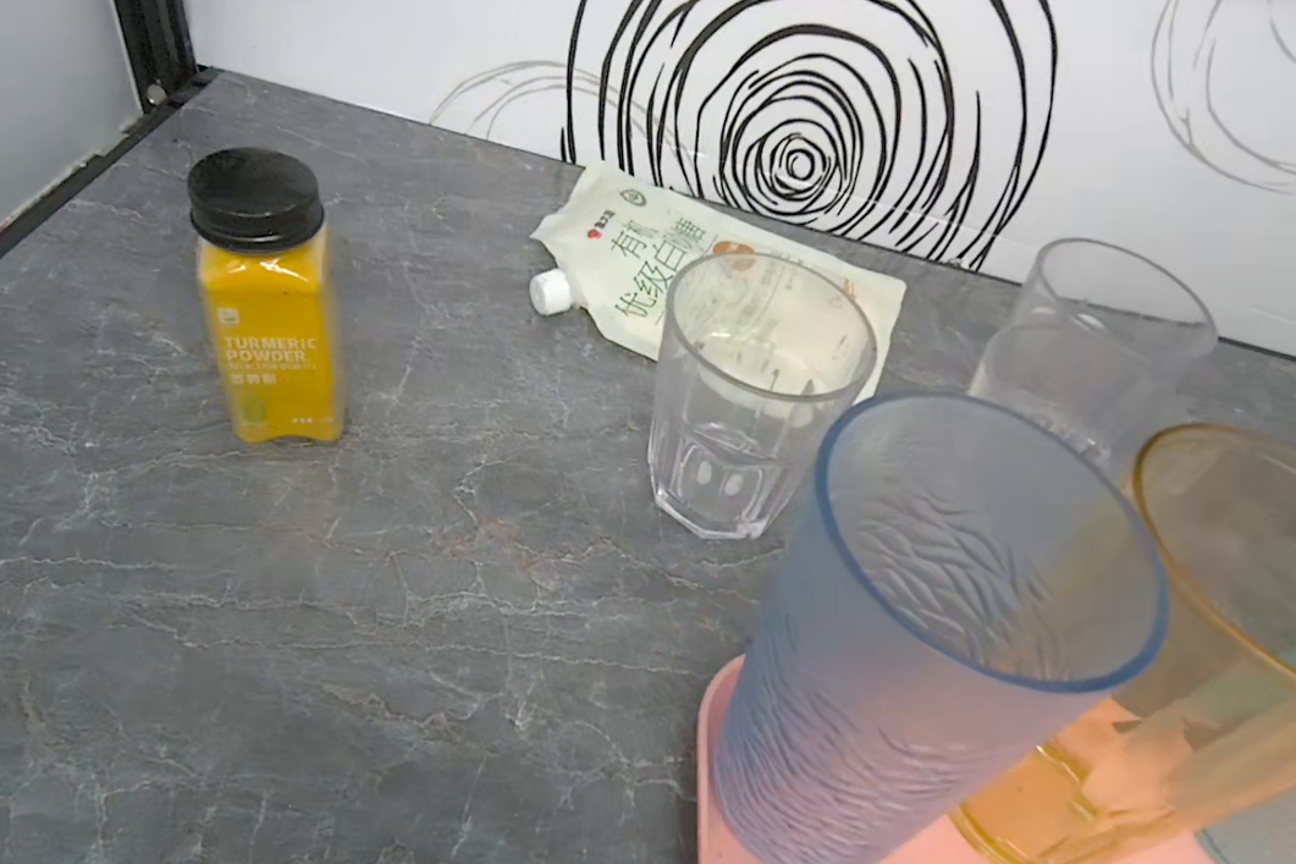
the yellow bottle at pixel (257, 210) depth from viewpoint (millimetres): 276
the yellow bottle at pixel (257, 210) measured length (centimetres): 10
